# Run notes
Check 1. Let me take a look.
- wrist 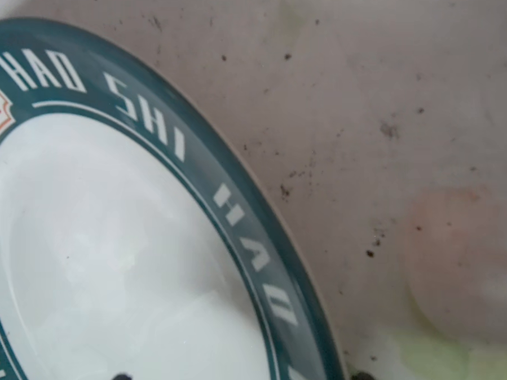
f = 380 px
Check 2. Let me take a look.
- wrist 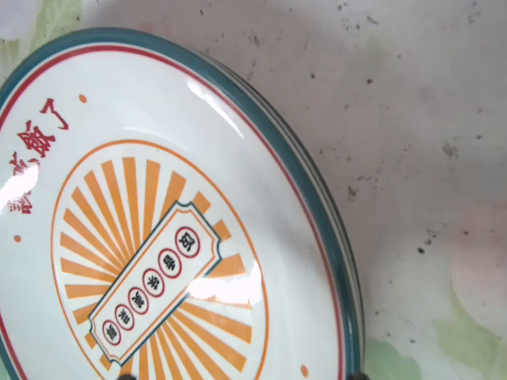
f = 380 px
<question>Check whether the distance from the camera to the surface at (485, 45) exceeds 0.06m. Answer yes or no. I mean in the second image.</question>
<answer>yes</answer>
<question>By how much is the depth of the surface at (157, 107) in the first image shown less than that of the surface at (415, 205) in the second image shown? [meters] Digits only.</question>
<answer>0.037</answer>
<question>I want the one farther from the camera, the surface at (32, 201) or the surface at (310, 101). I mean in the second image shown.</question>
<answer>surface at (32, 201)</answer>
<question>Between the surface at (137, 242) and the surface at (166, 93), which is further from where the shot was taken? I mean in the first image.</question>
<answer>surface at (137, 242)</answer>
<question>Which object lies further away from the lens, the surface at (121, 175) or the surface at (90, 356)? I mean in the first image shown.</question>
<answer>surface at (90, 356)</answer>
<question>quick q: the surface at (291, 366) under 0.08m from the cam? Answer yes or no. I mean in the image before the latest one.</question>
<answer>no</answer>
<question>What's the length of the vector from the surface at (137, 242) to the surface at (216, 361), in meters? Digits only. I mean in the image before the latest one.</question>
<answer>0.048</answer>
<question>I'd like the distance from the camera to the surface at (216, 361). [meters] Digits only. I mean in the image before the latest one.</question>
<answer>0.134</answer>
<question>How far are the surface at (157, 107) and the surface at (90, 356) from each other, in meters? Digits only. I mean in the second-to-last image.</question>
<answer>0.122</answer>
